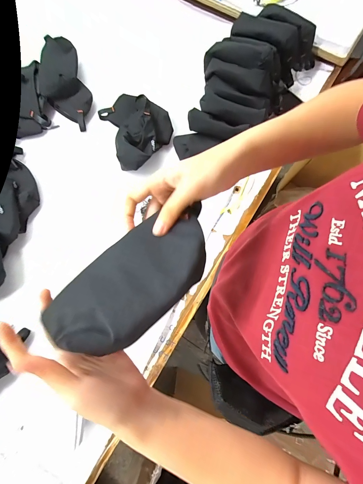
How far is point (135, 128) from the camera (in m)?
0.58
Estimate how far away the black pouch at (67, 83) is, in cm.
63.9
